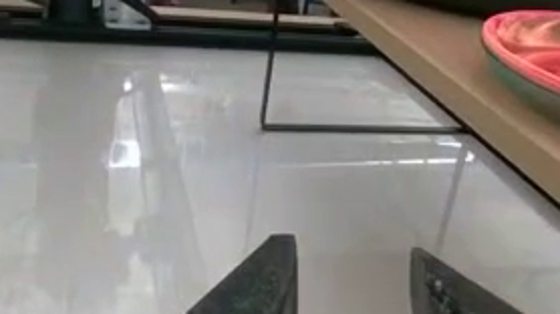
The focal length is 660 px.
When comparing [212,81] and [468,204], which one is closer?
[468,204]

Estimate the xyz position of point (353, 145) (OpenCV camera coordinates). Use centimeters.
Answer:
(6.0, -0.9, 52.9)

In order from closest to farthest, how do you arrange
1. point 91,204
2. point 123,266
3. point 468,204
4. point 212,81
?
point 123,266 → point 91,204 → point 468,204 → point 212,81

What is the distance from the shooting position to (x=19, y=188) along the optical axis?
0.407m

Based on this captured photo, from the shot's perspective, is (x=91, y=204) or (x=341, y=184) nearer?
(x=91, y=204)

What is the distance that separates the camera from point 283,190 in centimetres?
45.1

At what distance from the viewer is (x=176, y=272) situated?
0.355 meters

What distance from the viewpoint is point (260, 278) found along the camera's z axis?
88mm

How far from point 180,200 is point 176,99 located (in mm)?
163

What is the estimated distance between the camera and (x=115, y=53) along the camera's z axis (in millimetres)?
647

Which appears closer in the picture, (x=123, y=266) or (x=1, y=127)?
(x=123, y=266)

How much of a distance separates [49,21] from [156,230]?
370 mm

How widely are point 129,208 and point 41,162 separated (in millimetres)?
81

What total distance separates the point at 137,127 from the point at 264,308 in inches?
17.44

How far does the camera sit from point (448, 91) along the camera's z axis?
24.9cm

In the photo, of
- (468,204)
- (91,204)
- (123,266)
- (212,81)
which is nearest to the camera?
(123,266)

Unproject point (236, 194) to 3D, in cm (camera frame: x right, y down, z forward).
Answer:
(-2.9, 2.5, 43.7)

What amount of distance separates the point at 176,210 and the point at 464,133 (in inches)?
11.70

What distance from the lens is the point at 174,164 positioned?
0.461 meters

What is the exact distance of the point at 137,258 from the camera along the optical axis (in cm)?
36.1

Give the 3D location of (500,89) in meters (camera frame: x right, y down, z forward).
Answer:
(0.084, -0.026, 0.247)

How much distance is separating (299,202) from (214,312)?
1.196ft

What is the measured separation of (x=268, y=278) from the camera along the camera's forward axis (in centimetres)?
8.7
